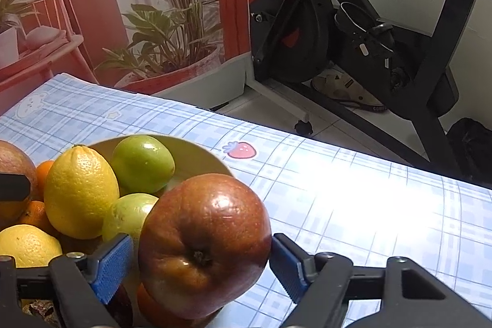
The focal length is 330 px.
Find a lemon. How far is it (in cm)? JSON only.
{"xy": [80, 184], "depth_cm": 20.1}
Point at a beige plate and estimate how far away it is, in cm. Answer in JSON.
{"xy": [191, 159], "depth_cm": 25.0}
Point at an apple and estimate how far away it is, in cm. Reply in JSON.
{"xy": [204, 240], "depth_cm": 11.4}
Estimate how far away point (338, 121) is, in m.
1.022
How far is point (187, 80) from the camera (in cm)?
97.7
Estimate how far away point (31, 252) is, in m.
0.174
